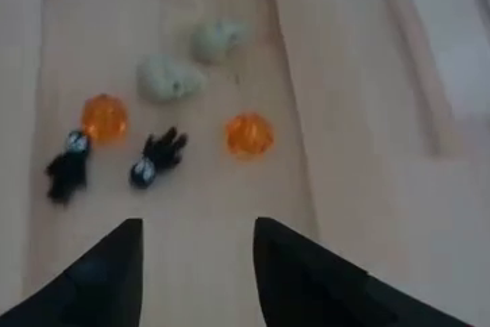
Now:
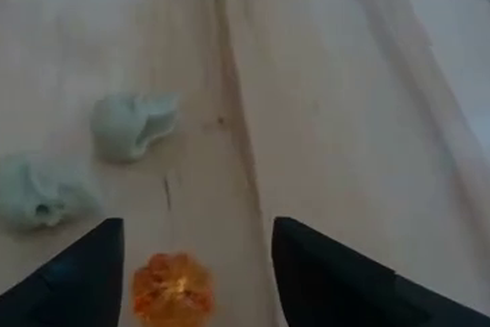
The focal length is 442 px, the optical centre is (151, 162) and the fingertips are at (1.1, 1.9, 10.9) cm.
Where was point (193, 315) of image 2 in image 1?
[261, 144]
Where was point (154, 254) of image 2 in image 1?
[237, 114]
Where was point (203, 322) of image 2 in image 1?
[267, 147]
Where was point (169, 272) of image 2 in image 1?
[246, 123]
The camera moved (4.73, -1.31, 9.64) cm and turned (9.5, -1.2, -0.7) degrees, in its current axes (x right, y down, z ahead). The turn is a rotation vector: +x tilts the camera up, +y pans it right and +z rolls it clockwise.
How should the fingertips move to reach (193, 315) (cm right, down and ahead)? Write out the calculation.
In image 1: (261, 144)
Lens distortion: small
Without the rotation = (261, 144) rotated by (-9.5, 1.2, 0.7) degrees = (272, 219)
Disparity in y = 219 - 315 = -96 px
Pixels from centre = 219 - 162 = 57 px
Depth = (focal length × move down - pixels from centre × move ahead) / disparity = (442 × (-1.31) - 57 × 9.64) / (-96) = (-579.02 - 549.48) / (-96) = -1128.5 / (-96) = 11.8 cm
Right of the camera = (x - centre x) × depth / focal length = (193 - 151) × 11.8 / 442 = 1.1 cm
Down from the camera = (y - centre y) × depth / focal length = (315 - 162) × 11.8 / 442 = 4.1 cm
Offset = (right, down, depth) - fingertips = (1.1, 4.1, 11.8) - (1.1, 1.9, 10.9) = (0.0, 2.2, 0.9) cm
Would closing now pinch that exact spot? no
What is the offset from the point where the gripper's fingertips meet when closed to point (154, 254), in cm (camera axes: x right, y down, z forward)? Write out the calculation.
In image 1: (237, 114)
Lens distortion: small
Without the rotation = (237, 114) rotated by (-9.5, 1.2, 0.7) degrees = (246, 189)
Disparity in x = 246 - 154 = 92 px
Pixels from centre = 246 - 151 = 95 px
Depth = (focal length × move right - pixels from centre × move ahead) / disparity = (442 × 4.73 - 95 × 9.64) / 92 = (2090.66 - 915.8) / 92 = 1174.86 / 92 = 12.8 cm
Right of the camera = (x - centre x) × depth / focal length = (154 - 151) × 12.8 / 442 = 0.1 cm
Down from the camera = (y - centre y) × depth / focal length = (254 - 162) × 12.8 / 442 = 2.7 cm
Offset = (right, down, depth) - fingertips = (0.1, 2.7, 12.8) - (1.1, 1.9, 10.9) = (-1.0, 0.8, 1.9) cm
Would closing now pinch that exact spot? maybe
